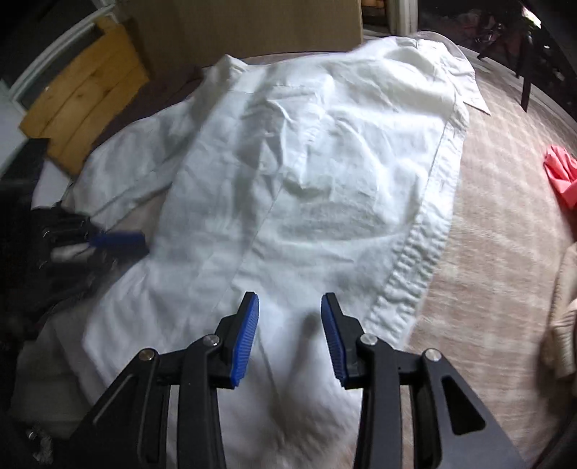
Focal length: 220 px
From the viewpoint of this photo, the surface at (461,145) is 0.130 meters away.
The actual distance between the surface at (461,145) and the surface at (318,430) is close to 0.227 meters.
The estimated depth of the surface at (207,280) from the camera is 0.137 meters.
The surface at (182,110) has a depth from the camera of 0.242 meters.
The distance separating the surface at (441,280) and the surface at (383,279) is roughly 0.036 meters.
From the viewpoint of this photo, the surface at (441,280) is 0.103 meters away.
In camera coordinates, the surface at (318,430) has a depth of 0.087 meters.
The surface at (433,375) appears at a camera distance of 0.052 meters.
